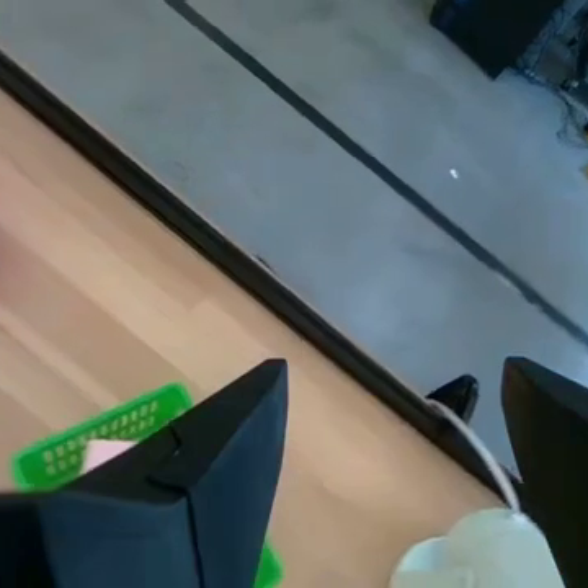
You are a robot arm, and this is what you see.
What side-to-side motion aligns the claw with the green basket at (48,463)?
Best guess: 20.4cm left.
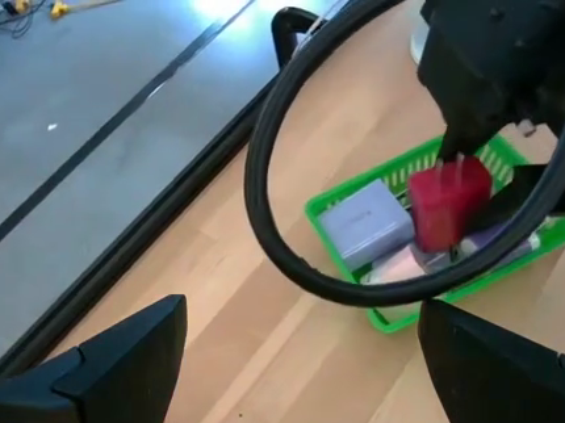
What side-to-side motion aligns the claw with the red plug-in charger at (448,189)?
Best guess: 10.4cm right.
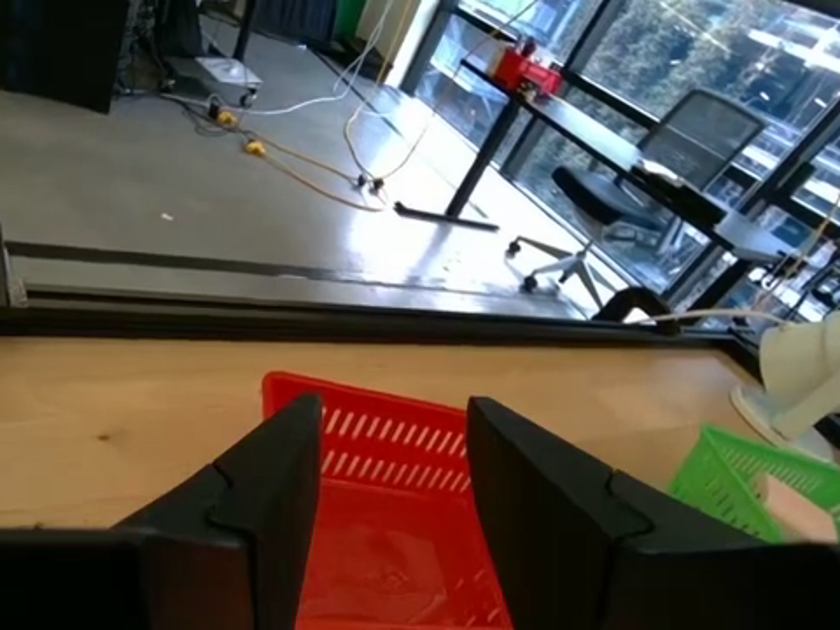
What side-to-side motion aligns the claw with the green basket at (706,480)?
Best guess: 23.6cm right.
